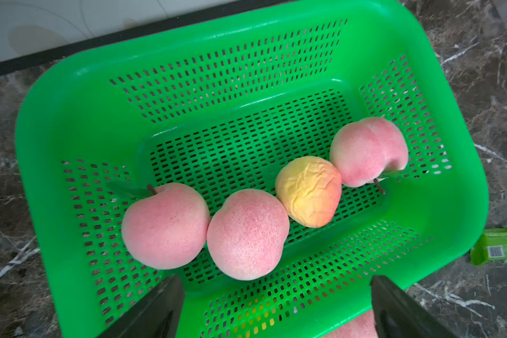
the basket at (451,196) separation from fingertips: 22.1 centimeters.
the pink peach left/right from fingers: 2.4 centimeters to the left.
jaw tips to the pink peach forward along the approach axis: 6.9 centimeters.
